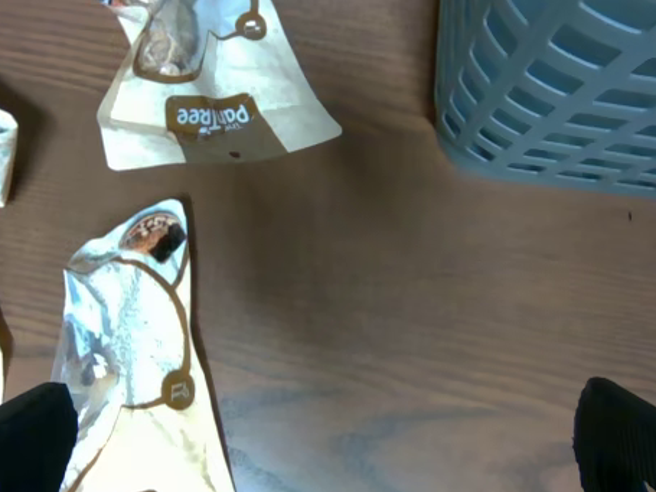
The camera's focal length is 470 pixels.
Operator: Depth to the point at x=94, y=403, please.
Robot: Depth: 24.8 cm.
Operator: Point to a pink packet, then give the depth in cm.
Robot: I can't answer that: there isn't a pink packet in the photo.
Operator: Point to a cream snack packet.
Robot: x=133, y=362
